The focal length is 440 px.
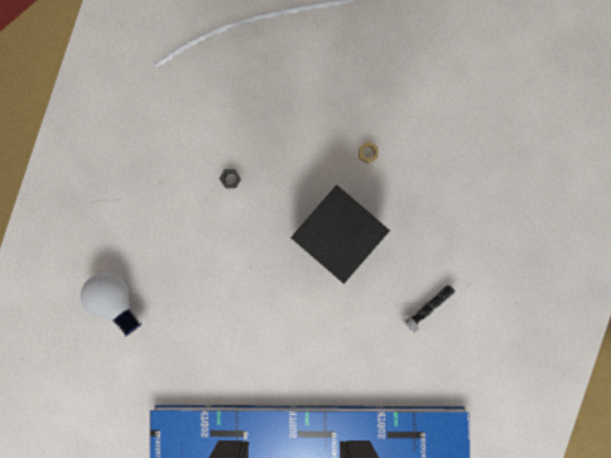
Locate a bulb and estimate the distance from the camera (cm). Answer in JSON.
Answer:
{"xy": [109, 300], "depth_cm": 28.7}

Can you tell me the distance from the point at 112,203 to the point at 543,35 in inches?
12.97

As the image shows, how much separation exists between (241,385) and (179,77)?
0.741ft

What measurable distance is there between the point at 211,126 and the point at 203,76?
0.121ft

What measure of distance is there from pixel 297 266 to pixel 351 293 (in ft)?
0.141

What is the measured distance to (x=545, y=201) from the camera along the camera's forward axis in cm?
31.2

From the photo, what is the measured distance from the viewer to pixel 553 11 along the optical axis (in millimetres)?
315

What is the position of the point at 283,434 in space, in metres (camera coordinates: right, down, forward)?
(-0.016, 0.142, 0.299)

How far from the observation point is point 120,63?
1.044 feet

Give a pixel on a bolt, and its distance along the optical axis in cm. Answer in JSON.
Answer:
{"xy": [428, 308], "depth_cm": 30.2}

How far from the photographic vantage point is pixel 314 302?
0.312m

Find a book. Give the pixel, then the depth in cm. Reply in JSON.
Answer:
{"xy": [311, 444], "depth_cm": 29.9}

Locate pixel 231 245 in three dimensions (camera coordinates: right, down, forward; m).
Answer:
(-0.053, 0.012, 0.314)

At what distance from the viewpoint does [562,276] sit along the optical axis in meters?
0.311

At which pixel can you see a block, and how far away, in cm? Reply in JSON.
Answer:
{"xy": [340, 234], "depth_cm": 26.9}

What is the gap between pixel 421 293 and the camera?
1.022ft

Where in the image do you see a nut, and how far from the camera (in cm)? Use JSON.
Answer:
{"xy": [224, 178], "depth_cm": 31.0}

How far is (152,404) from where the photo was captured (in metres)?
0.312

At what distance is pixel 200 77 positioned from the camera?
12.49 inches
